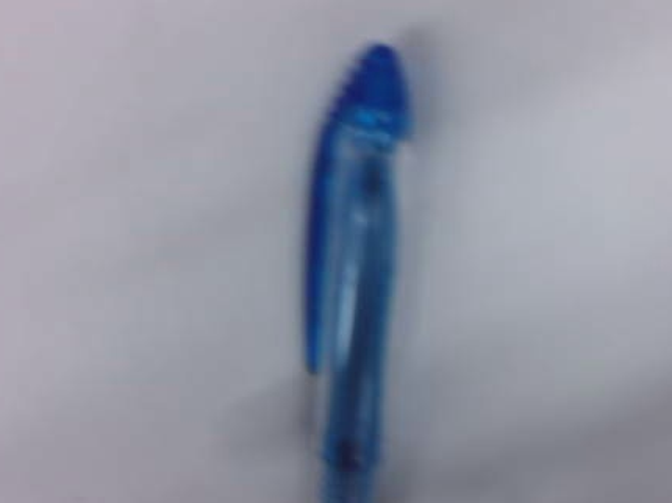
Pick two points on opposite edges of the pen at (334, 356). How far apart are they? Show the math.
Actual size: about 1.4 cm
Opposite edges: (307, 354), (384, 361)
Apparent size = sqrt((384 - 307)^2 + (361 - 354)^2) = 77 px
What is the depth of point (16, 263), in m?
0.128
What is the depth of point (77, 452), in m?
0.140
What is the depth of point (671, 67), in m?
0.109
